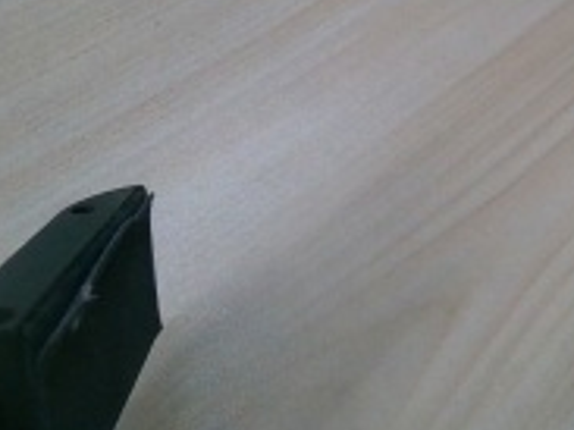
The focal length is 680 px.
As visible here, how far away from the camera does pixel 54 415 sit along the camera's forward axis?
70 mm

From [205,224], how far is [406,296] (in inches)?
1.73

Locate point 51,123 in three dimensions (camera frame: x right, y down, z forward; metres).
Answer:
(-0.048, -0.019, 0.143)

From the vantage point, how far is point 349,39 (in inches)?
6.47

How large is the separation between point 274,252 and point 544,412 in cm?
6.3

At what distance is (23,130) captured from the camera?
14.1 centimetres

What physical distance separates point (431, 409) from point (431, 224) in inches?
1.54

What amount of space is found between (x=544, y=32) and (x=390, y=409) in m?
0.11

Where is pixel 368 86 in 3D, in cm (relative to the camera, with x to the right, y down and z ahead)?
(2.0, -3.1, 16.0)

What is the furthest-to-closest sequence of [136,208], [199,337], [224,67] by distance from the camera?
[224,67]
[199,337]
[136,208]

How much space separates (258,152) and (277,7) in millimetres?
41

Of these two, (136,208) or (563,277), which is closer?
(136,208)

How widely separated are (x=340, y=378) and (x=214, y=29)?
84mm

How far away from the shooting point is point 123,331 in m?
0.09

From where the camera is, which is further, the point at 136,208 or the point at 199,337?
the point at 199,337

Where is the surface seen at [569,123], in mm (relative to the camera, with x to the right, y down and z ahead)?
(71, -23, 166)

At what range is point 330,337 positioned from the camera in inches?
5.30

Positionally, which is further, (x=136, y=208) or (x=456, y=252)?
(x=456, y=252)

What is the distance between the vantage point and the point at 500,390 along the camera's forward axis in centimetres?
13.6

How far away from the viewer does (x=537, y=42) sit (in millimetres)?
175

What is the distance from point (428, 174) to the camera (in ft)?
0.50

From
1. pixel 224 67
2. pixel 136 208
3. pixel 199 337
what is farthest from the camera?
pixel 224 67

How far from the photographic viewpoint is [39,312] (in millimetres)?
69
